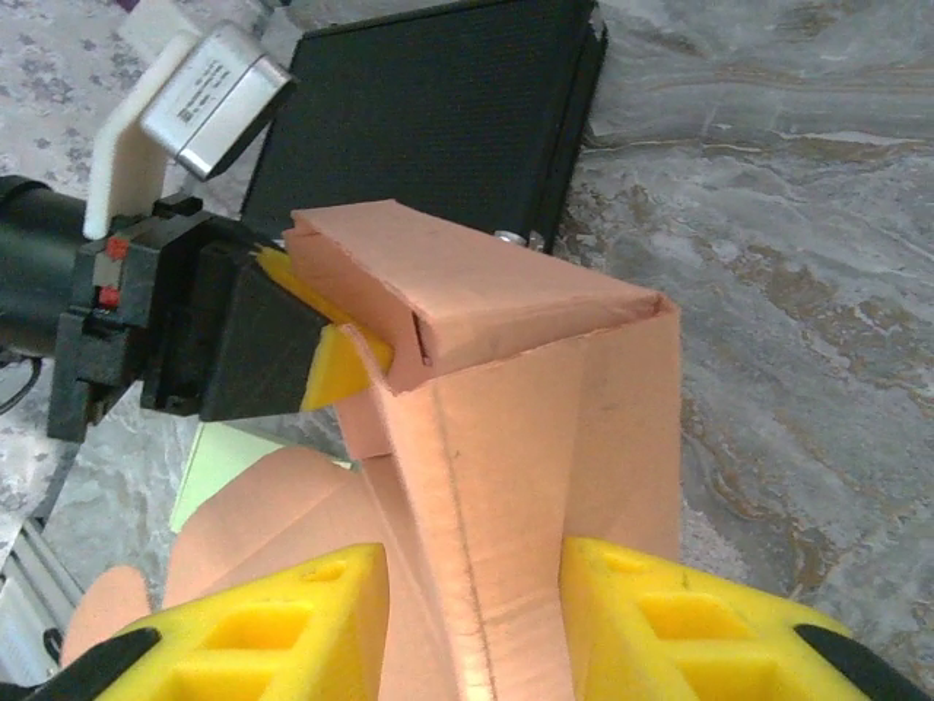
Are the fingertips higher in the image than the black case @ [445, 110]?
No

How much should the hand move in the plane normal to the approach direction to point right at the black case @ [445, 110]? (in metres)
Left: 0.017 metres / up: 0.054 metres

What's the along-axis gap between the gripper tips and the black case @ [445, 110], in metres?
0.383 metres

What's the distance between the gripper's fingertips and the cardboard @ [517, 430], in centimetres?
3.2 centimetres

